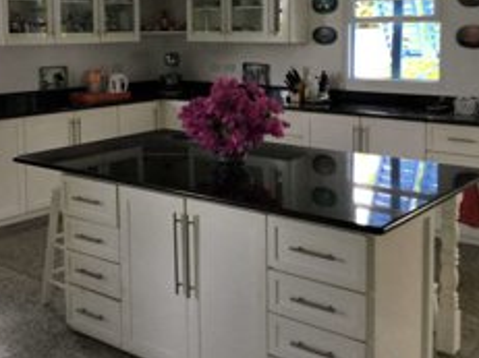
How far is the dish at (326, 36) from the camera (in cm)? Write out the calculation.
Edge pixels: (311, 35), (337, 35)
Real size ≈ 24.2 cm
Size in the image = 337 - 311 = 26 px
Focal length ≈ 670 px
Distance = focal length · real size / size in the image = 670 · 24.2 / 26 = 623.6 cm
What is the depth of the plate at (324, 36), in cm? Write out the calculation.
Edge pixels: (311, 35), (337, 35)
Real size ≈ 24.2 cm
Size in the image = 337 - 311 = 26 px
Distance = focal length · real size / size in the image = 670 · 24.2 / 26 = 623.6 cm
